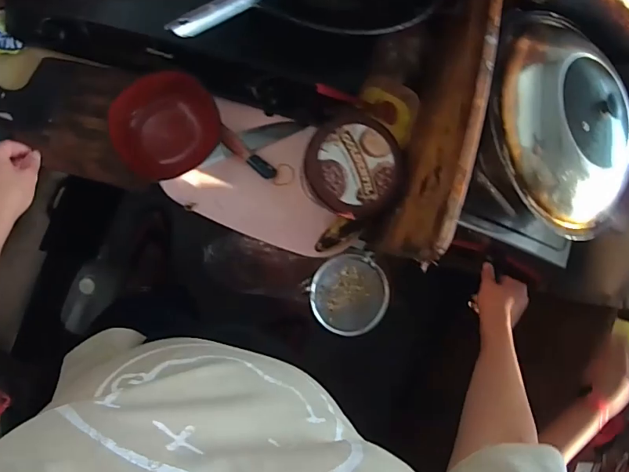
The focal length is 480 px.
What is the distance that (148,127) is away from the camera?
0.656m

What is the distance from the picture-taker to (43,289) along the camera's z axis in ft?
3.713

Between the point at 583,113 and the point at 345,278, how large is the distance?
0.404m

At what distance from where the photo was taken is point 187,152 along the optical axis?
0.669 m

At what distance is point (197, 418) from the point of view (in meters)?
0.322

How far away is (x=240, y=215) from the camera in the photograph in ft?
2.351

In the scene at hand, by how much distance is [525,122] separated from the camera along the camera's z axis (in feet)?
1.967

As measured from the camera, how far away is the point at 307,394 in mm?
430

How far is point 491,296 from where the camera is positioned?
26.95 inches

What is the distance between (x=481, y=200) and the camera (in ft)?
2.445

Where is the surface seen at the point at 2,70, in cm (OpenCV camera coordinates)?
(-49.2, -26.1, 62.2)

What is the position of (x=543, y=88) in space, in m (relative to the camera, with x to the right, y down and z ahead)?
(0.336, -0.189, 0.607)

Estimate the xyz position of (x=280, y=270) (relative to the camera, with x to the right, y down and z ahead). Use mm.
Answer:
(-61, 60, 865)
